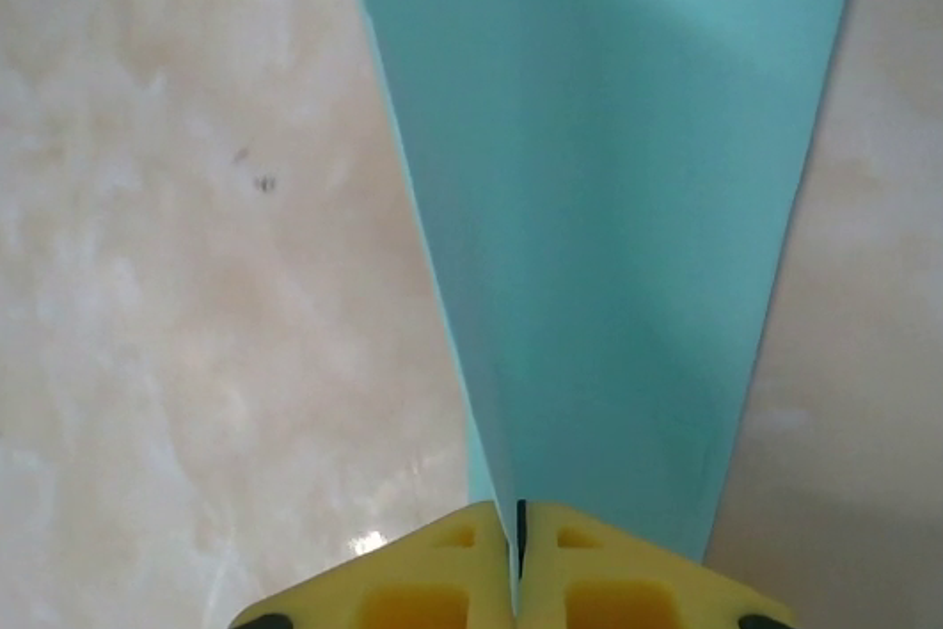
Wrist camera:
- What's the image-vertical offset of the turquoise paper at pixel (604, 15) from the gripper's line in the wrist camera?
- 6.1cm up
- lateral delta fingertips to the turquoise paper
- 1.5cm to the right
- Report the distance the turquoise paper lies ahead of the fingertips along the gripper's heading.
- around 5.8cm
